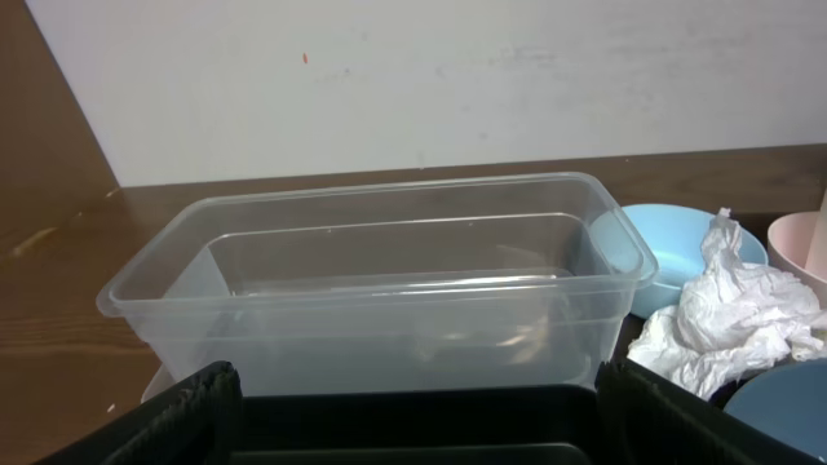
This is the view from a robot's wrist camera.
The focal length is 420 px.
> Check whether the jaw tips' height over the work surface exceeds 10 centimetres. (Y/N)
Y.
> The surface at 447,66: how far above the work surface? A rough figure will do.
Its height is 14 centimetres.
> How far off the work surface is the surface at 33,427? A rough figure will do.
Its height is 0 centimetres.
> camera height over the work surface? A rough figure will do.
It's 24 centimetres up.
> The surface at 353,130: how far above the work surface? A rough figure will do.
It's 6 centimetres up.
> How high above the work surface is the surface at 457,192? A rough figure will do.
Its height is 10 centimetres.
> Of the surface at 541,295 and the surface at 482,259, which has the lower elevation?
It's the surface at 482,259.
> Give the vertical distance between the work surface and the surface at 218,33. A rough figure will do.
Its height is 21 centimetres.
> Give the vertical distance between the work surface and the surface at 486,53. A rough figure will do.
It's 15 centimetres up.
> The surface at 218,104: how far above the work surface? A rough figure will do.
Its height is 11 centimetres.
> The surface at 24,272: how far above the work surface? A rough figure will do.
It's 0 centimetres up.
